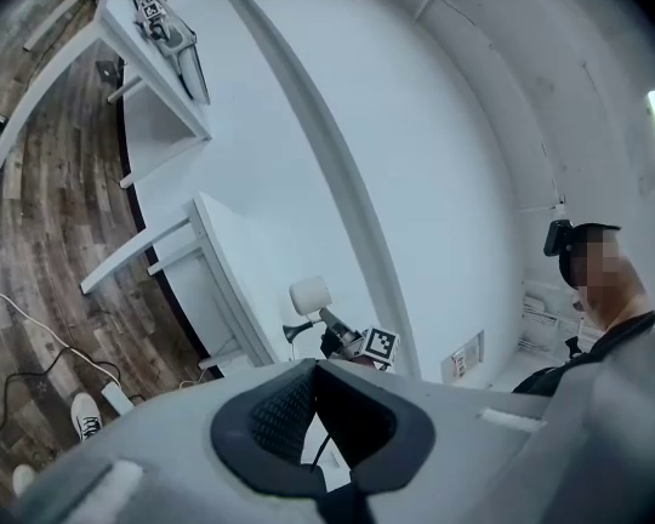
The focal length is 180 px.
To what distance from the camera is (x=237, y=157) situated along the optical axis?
0.97 meters

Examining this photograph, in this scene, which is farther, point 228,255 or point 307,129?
point 307,129

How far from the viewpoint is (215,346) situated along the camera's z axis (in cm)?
102.2

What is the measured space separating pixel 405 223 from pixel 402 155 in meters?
0.43

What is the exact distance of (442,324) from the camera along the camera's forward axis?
1.21 metres

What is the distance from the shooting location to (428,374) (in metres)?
1.24

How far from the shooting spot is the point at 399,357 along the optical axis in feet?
4.29

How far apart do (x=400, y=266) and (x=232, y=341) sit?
116.0 centimetres

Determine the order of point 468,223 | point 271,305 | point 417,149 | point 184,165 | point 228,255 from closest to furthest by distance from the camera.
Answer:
1. point 228,255
2. point 271,305
3. point 184,165
4. point 417,149
5. point 468,223

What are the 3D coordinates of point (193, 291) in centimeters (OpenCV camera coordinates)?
(-83.2, 18.2, 96.9)

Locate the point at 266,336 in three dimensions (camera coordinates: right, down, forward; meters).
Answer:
(-0.192, 0.237, 0.536)

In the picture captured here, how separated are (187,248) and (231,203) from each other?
37.1 centimetres

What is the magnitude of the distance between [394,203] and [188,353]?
1.60 metres

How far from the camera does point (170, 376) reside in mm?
691

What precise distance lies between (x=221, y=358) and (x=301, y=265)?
0.81 meters

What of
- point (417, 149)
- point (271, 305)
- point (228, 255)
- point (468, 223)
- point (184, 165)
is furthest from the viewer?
point (468, 223)

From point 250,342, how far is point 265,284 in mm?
323

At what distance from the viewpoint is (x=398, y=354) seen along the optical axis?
1.30 metres

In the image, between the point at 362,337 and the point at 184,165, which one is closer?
the point at 362,337

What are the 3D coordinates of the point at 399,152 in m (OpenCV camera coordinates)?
(0.459, -0.688, 1.035)

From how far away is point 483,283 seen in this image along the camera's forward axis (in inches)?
50.76

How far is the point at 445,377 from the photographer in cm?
132.2
